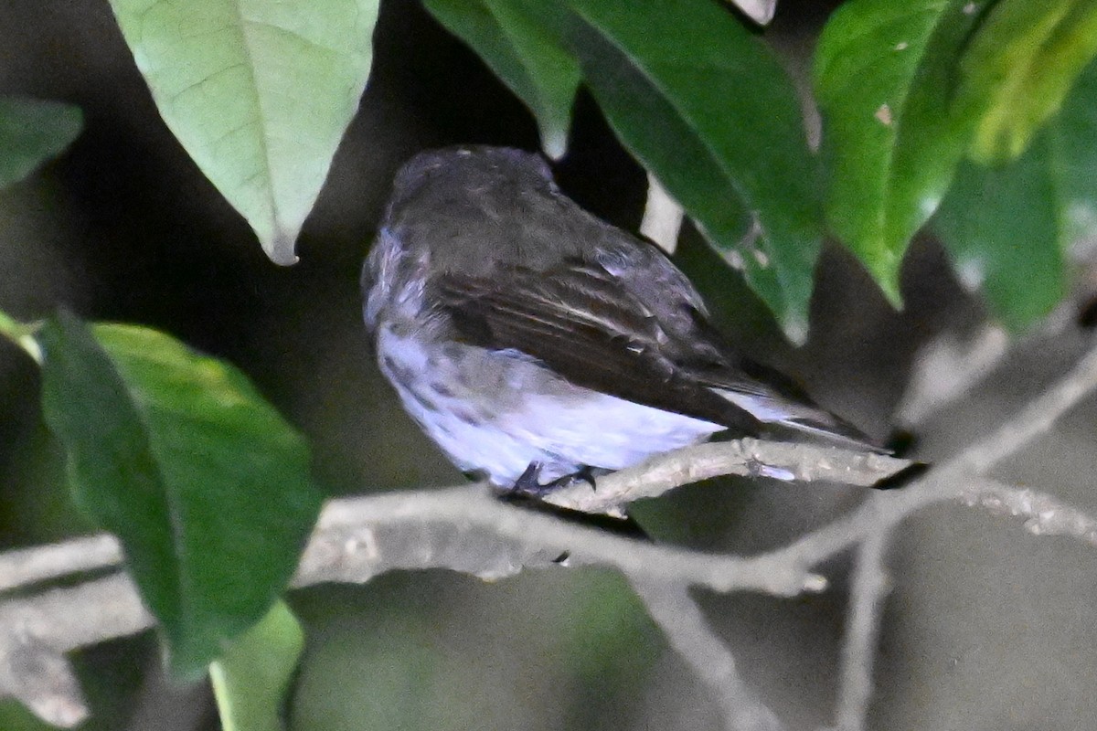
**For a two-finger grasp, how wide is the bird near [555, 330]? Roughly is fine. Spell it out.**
Five centimetres

